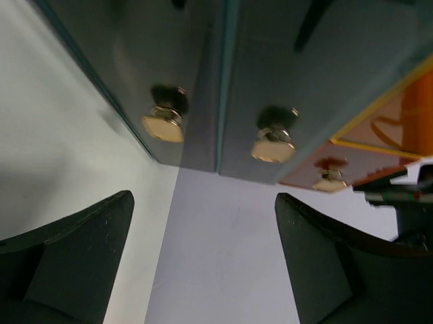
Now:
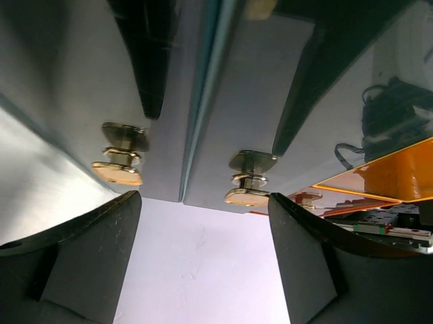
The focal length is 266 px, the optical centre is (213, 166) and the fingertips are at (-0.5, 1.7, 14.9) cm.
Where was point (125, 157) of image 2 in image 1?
[168, 112]
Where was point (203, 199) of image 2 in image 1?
[237, 168]
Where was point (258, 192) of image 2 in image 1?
[283, 141]
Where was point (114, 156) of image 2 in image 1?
[160, 112]
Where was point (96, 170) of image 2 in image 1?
[146, 123]
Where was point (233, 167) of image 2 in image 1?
[259, 125]
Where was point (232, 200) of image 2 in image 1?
[259, 155]
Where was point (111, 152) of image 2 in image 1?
[157, 108]
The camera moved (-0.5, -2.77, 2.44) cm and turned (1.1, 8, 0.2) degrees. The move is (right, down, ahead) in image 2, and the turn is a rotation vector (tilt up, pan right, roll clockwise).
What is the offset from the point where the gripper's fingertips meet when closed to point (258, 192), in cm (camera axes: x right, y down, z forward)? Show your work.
Same point in image 1: (283, 141)
Lens distortion: small
With the camera's turn undone = (283, 141) rotated by (-1.1, -8, -0.2) degrees = (244, 147)
Parallax in y = 147 - 192 = -45 px
Pixels from centre = 147 - 166 = -19 px
Depth = (focal length * move down - pixels from centre * move ahead) / parallax = (266 * (-2.77) - (-19) * 2.44) / (-45) = (-736.82 - (-46.36)) / (-45) = -690.46 / (-45) = 15.3 cm
Right of the camera = (x - centre x) * depth / focal length = (258 - 213) * 15.3 / 266 = 2.6 cm
Down from the camera = (y - centre y) * depth / focal length = (192 - 166) * 15.3 / 266 = 1.5 cm
Offset = (right, down, depth) - fingertips = (2.6, 1.5, 15.3) - (-0.5, 1.7, 14.9) = (3.1, -0.2, 0.4) cm
Would closing now pinch that exact spot? maybe
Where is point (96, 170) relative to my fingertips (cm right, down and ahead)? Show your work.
Same point in image 1: (146, 123)
Lens distortion: small
With the camera's turn undone = (146, 123) rotated by (-1.1, -8, -0.2) degrees = (105, 127)
Parallax in y = 127 - 170 = -43 px
Pixels from centre = 127 - 166 = -39 px
Depth = (focal length * move down - pixels from centre * move ahead) / parallax = (266 * (-2.77) - (-39) * 2.44) / (-43) = (-736.82 - (-95.16)) / (-43) = -641.66 / (-43) = 14.9 cm
Right of the camera = (x - centre x) * depth / focal length = (96 - 213) * 14.9 / 266 = -6.6 cm
Down from the camera = (y - centre y) * depth / focal length = (170 - 166) * 14.9 / 266 = 0.2 cm
Offset = (right, down, depth) - fingertips = (-6.6, 0.2, 14.9) - (-0.5, 1.7, 14.9) = (-6.1, -1.5, 0.0) cm
Would closing now pinch that exact spot? no
